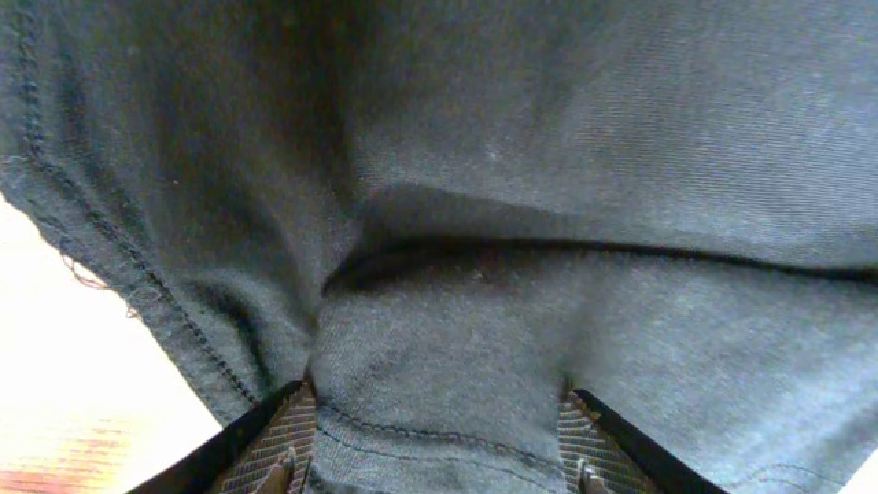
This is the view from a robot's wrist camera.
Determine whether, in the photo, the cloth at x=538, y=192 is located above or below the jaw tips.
Above

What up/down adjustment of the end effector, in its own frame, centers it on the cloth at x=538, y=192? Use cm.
Up by 4.1 cm

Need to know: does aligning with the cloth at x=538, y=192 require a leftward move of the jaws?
Nope

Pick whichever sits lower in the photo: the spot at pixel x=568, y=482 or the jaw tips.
The spot at pixel x=568, y=482

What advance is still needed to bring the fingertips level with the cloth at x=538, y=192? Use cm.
2.0 cm

